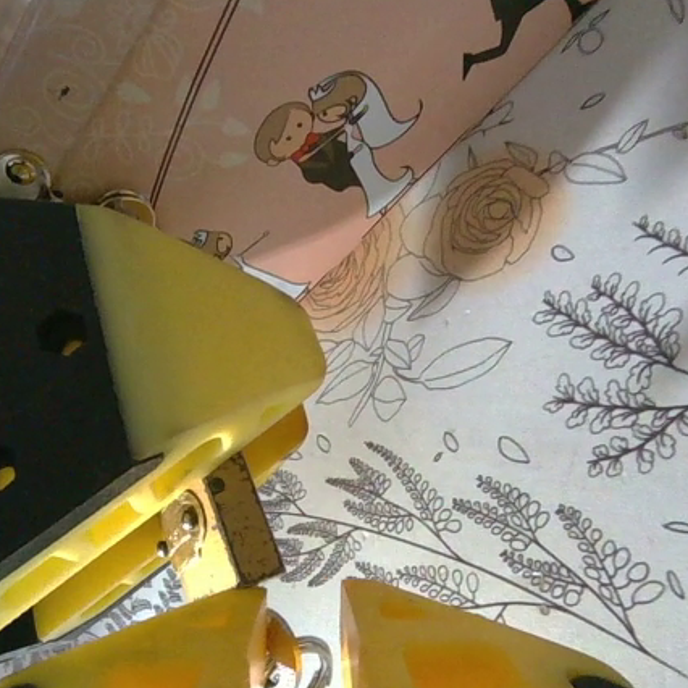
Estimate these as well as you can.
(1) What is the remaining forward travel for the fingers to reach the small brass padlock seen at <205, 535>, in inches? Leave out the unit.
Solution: 0.3
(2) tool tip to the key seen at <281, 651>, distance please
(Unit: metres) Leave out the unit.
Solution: 0.009
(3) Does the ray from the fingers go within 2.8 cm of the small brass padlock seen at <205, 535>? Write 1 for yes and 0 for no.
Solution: 1
